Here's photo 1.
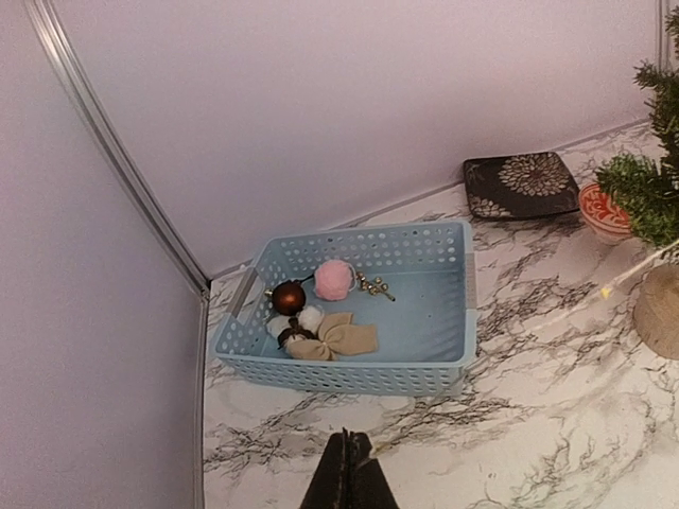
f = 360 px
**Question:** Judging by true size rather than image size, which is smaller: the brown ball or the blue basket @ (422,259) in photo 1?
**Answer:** The brown ball.

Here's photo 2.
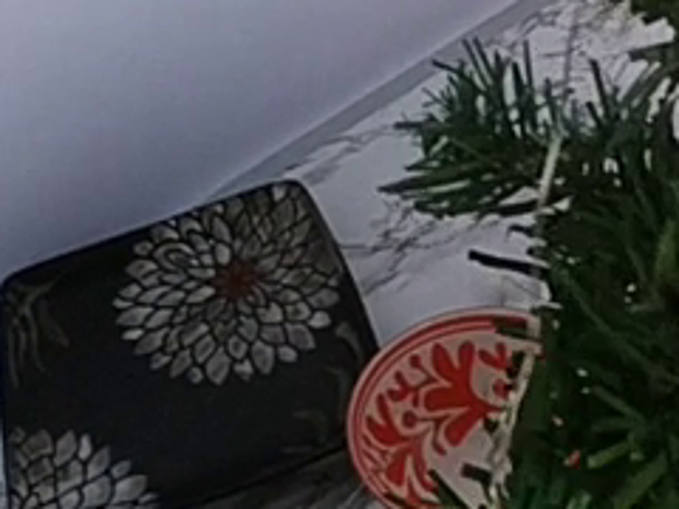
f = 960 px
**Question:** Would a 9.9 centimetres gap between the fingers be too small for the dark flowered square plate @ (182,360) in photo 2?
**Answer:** Yes.

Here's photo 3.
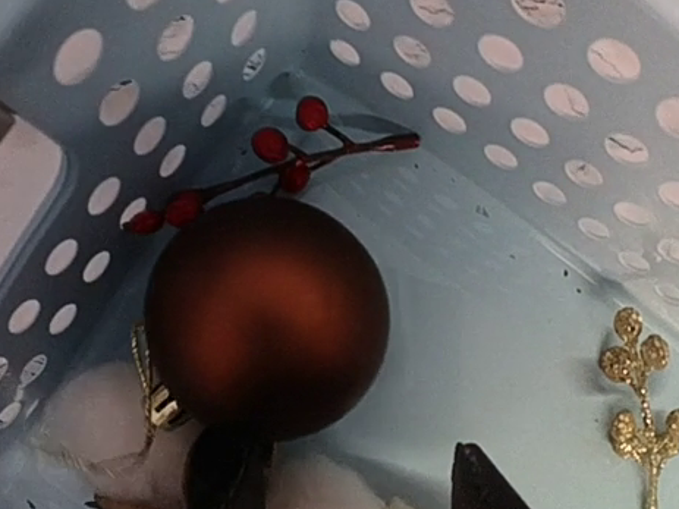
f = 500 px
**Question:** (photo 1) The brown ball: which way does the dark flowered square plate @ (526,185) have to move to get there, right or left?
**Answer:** Left.

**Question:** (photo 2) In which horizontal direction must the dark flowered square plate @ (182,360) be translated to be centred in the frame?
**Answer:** Right.

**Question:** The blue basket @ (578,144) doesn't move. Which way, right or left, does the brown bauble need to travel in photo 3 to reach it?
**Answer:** Right.

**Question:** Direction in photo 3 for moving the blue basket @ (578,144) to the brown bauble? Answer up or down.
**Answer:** Down.

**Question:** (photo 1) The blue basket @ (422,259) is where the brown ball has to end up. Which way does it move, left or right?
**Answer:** Right.

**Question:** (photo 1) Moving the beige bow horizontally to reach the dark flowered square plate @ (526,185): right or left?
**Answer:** Right.

